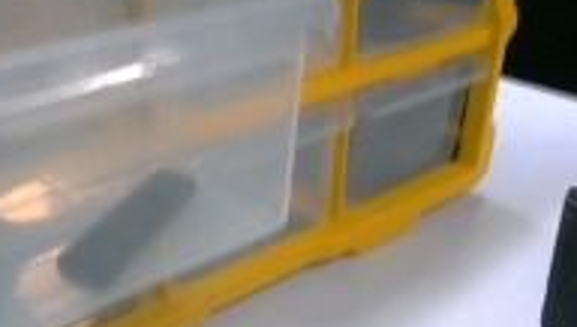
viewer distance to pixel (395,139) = 41.4cm
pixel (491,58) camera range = 43.1cm
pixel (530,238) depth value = 43.7cm
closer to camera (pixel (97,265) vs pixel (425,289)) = Pixel (97,265)
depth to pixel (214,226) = 20.2cm
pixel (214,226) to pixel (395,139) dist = 23.1cm
